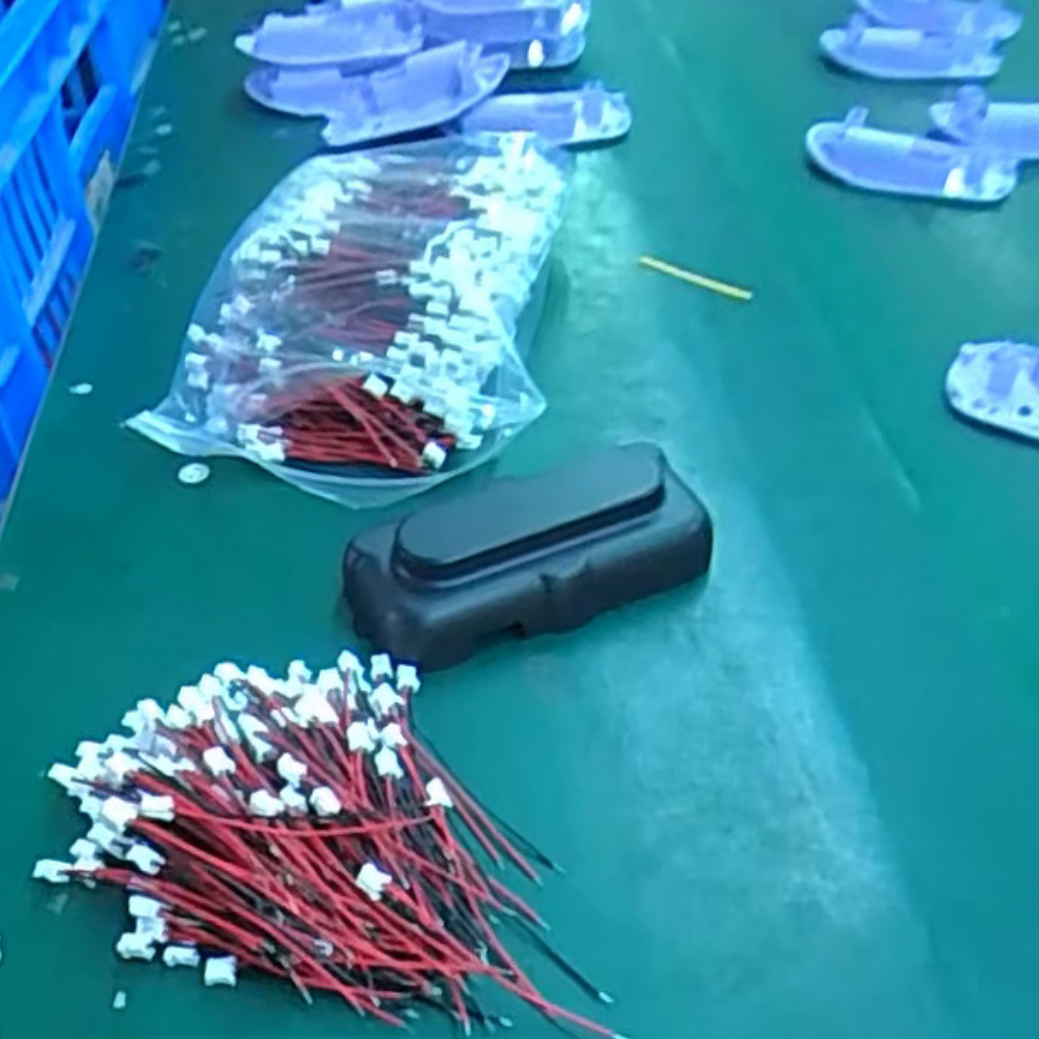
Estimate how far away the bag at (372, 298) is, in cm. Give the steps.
Endpoints: (129, 419), (539, 416)
Physical size: about 15.6 cm
Size in pixels = sqrt((539 - 129)^2 + (419 - 416)^2) = 410 px
Focal length: about 1090 px
Depth = focal length * physical size / size in pixels = 1090 * 15.6 / 410 = 41.5 cm
